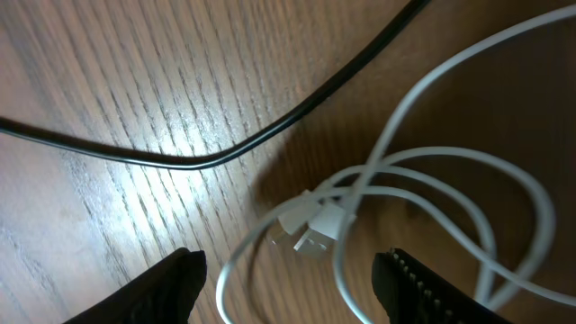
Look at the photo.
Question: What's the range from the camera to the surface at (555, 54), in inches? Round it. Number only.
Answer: 4

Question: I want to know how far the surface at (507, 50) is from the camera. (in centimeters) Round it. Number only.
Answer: 10

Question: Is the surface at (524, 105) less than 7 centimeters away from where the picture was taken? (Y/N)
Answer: N.

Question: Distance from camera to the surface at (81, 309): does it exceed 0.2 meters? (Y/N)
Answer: N.

